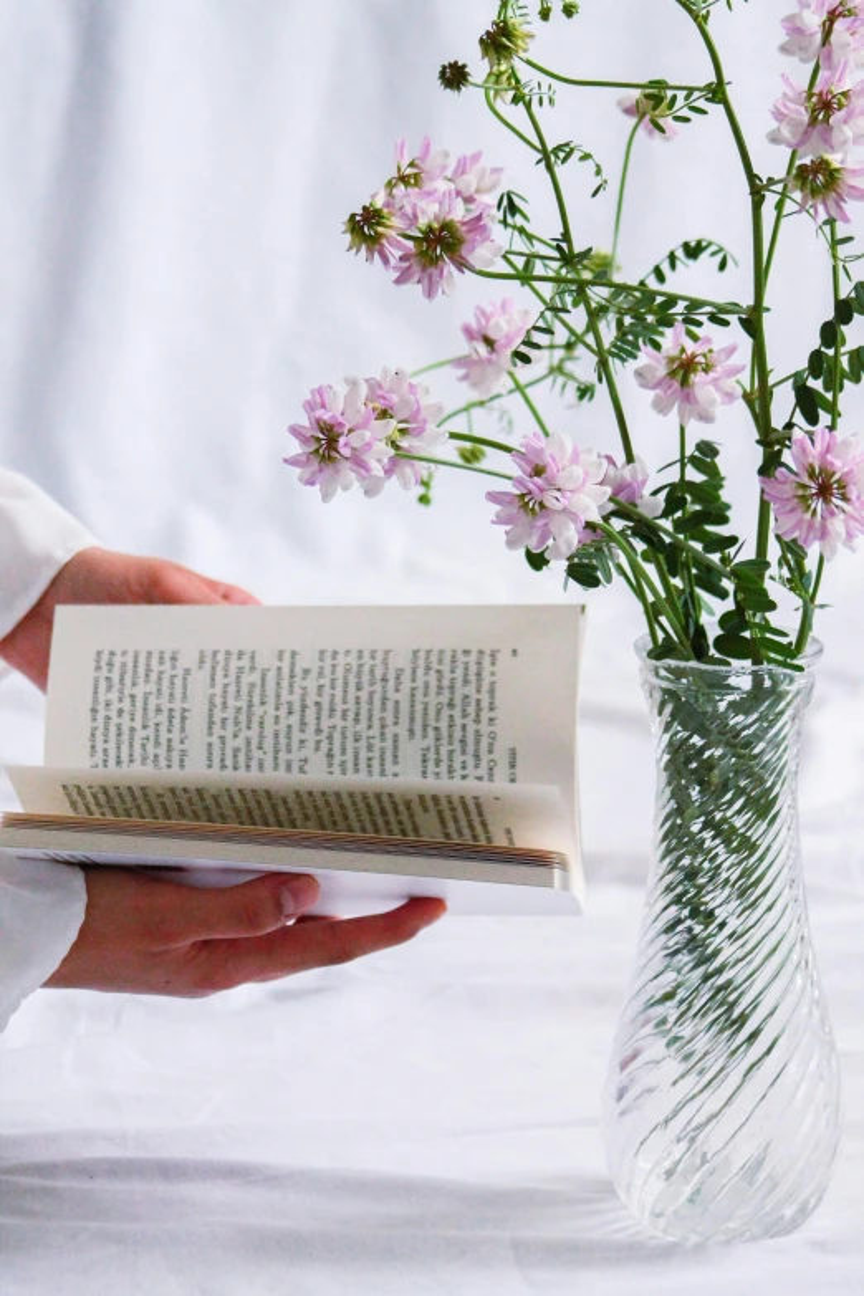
deeper object, the paper page at (307, 806) vs the point at (578, 1040)	point at (578, 1040)
the green stem at (585, 293) observed depth (cm)	80.7
range to the clear glass vase at (724, 974) (cm)	87.1
camera-to-vase rim distance (cm)	83.7
range to the point at (422, 187) (cm)	80.1
camera range to the point at (153, 894) (cm)	96.1
depth to the point at (143, 801) (cm)	92.9
true distance the vase rim at (735, 666) to the paper page at (307, 806) (cm)	18.0
